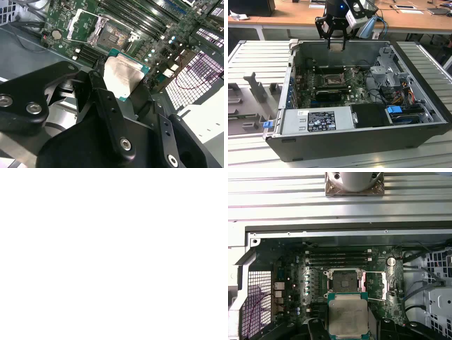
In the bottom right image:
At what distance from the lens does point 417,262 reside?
35.4 cm

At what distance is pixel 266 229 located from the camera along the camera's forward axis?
19.9 centimetres

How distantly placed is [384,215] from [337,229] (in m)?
0.224

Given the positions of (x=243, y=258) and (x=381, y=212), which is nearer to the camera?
(x=243, y=258)

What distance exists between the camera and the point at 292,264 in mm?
341

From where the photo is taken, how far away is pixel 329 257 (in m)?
0.341

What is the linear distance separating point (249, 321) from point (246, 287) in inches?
2.51

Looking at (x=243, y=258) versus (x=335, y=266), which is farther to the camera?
(x=335, y=266)

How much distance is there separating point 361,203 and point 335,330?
324mm

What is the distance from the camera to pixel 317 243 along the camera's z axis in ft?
1.045

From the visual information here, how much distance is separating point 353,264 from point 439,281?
0.589ft

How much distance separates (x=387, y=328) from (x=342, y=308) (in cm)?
6.4

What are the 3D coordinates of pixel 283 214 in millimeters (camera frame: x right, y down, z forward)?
(-153, -119, 378)

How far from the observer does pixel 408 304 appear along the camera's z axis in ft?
1.122

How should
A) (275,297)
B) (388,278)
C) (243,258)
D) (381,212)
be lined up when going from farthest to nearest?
1. (381,212)
2. (388,278)
3. (275,297)
4. (243,258)

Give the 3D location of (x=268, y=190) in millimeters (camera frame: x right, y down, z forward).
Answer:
(-196, -187, 381)

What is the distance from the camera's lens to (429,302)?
0.252m

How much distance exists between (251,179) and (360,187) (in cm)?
30.0

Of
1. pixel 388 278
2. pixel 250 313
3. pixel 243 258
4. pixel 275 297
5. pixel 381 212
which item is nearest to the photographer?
pixel 243 258

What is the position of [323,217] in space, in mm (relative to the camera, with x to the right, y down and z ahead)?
(-44, -110, 375)

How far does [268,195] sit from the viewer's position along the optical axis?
0.380m

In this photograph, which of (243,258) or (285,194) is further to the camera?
(285,194)

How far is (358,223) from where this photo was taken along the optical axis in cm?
19.6
